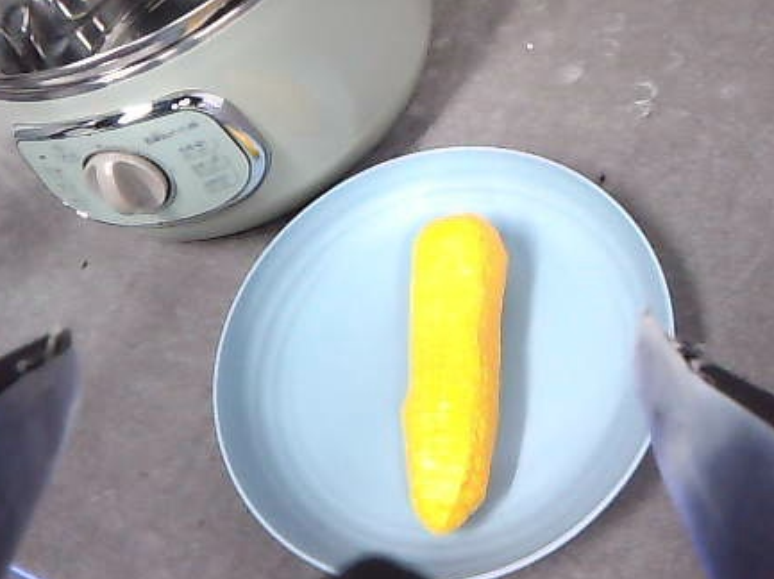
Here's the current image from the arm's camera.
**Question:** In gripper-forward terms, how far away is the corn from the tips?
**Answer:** 15.3 cm

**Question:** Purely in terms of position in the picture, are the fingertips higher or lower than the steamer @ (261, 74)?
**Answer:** Lower

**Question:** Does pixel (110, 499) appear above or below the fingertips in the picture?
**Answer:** Below

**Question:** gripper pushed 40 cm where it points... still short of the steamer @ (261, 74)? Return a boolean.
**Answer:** False

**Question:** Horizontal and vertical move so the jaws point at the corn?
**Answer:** Right by 3.6 cm, then down by 10.4 cm

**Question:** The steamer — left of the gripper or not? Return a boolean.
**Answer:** True

